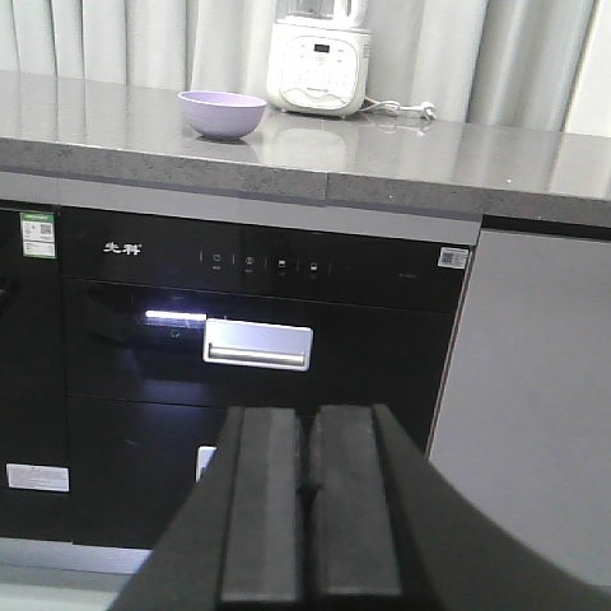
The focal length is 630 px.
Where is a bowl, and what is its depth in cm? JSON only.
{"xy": [223, 115], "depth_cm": 92.9}
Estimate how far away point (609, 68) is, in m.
1.42
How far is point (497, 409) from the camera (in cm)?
103.0
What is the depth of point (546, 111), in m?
1.47
